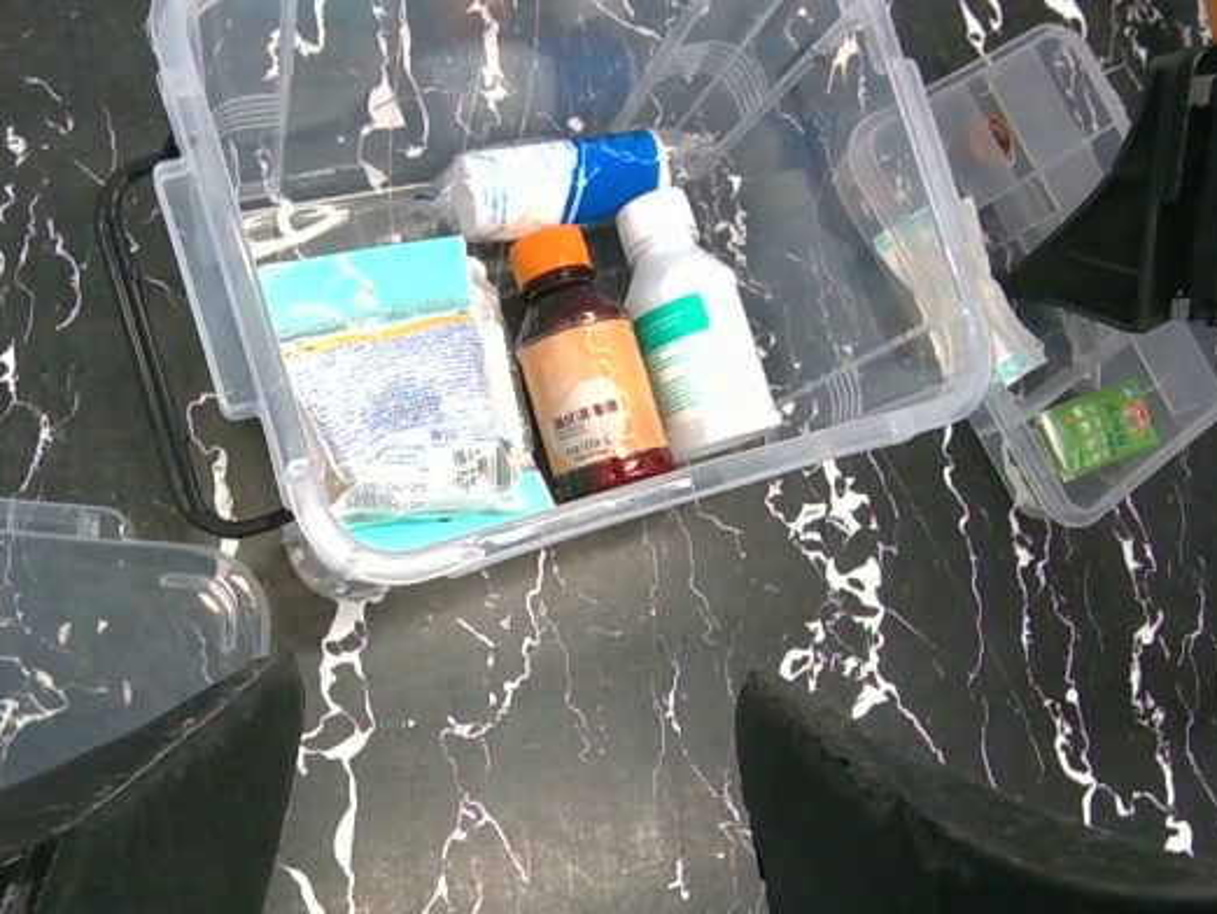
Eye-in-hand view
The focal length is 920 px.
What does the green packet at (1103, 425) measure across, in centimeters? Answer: The true width of the green packet at (1103, 425) is 3.4 cm.
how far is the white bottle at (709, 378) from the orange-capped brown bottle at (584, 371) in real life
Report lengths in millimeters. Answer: The white bottle at (709, 378) lies at a distance from the orange-capped brown bottle at (584, 371) of about 49 mm.
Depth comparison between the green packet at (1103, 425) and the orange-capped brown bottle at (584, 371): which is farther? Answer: From the camera's viewpoint, the farther of the green packet at (1103, 425) and the orange-capped brown bottle at (584, 371) is the green packet.
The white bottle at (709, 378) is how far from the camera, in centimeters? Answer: The white bottle at (709, 378) appears at a camera distance of 33.7 cm.
